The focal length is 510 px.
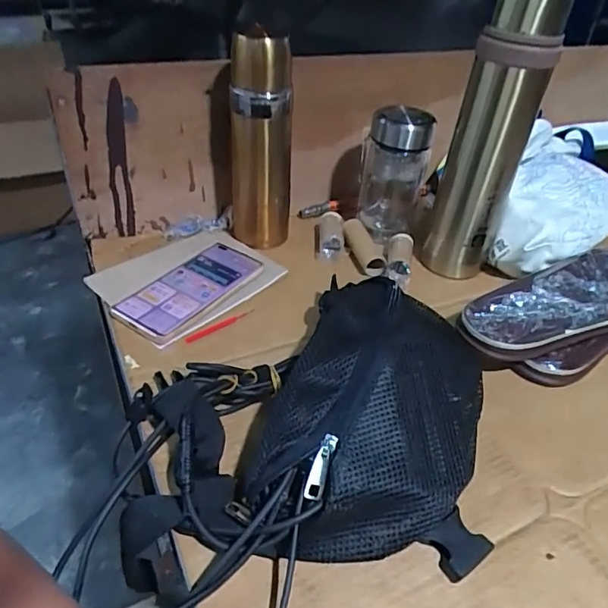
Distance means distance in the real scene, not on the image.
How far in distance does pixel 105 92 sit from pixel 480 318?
1.465ft

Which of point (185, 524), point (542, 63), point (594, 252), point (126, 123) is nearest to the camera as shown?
point (185, 524)

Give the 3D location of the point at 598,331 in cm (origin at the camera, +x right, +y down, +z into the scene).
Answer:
(29.7, 2.8, 51.1)

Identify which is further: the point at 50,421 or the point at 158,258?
the point at 50,421

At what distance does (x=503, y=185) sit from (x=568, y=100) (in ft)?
1.599

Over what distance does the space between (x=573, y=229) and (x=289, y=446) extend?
445mm

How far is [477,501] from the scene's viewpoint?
1.268ft

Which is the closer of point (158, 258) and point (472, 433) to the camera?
point (472, 433)

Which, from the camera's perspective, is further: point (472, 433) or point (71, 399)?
point (71, 399)

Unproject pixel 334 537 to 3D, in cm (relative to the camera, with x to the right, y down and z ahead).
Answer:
(2.1, 15.6, 33.9)

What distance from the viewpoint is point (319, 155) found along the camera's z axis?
2.164 feet

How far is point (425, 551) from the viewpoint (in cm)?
35.6

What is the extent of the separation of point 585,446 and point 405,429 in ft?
0.636

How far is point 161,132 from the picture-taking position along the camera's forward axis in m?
0.576

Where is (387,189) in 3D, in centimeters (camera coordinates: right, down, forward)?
(11.9, -16.4, 72.2)

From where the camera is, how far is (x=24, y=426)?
4.351 ft

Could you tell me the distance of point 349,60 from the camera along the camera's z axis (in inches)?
24.05

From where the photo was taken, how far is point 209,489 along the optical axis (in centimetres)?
36.3

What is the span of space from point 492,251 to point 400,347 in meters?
0.303

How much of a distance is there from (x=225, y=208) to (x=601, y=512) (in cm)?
51.5

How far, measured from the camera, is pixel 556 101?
2.977 ft

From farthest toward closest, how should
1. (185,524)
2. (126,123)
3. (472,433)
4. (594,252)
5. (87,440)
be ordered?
(87,440)
(594,252)
(126,123)
(472,433)
(185,524)

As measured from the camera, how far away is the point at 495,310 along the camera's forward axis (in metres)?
0.504
